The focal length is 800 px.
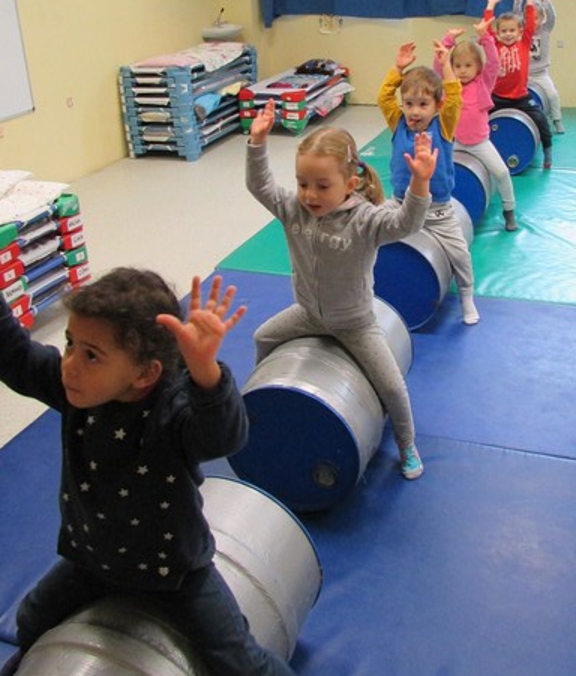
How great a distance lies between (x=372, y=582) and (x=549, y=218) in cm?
320

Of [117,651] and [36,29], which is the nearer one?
[117,651]

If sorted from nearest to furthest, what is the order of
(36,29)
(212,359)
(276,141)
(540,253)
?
(212,359) → (540,253) → (36,29) → (276,141)

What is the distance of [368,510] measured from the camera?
98.6 inches

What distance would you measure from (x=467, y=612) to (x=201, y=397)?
47.4 inches

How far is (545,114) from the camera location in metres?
5.78

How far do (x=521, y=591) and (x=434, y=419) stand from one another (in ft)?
2.77

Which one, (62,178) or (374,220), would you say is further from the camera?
(62,178)

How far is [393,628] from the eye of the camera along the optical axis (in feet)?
6.80

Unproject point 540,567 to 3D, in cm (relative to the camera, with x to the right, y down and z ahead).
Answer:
(72, 65, 225)

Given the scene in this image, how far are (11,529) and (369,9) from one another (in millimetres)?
6424

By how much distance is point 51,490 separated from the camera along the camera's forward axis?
2.66 metres

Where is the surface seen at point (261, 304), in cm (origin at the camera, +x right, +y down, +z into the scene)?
(-13, -16, 387)

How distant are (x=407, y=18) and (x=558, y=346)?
5.15 metres

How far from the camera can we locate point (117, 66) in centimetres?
641

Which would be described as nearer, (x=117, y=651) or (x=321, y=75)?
(x=117, y=651)

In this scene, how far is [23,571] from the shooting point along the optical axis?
2.32 metres

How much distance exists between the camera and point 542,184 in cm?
538

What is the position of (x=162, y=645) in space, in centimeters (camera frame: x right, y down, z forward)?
(-24, 59, 155)

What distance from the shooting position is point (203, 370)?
1.25m

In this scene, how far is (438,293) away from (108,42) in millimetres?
4042

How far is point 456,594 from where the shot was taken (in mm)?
2162

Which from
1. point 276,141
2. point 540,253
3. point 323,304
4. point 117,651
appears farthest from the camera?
point 276,141
